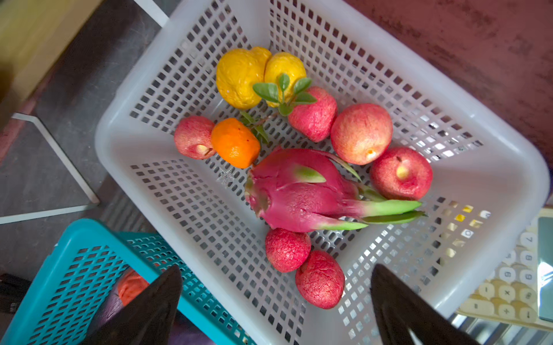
left or right from the jaws to the orange fruit at [235, 143]: Left.
left or right from the jaws to the red apple at [402, 170]: Right.
L/R of the white basket at [442, 253] w.r.t. gripper: Right.
forward gripper travel left to the red apple at [402, 170]: 11.7 centimetres.
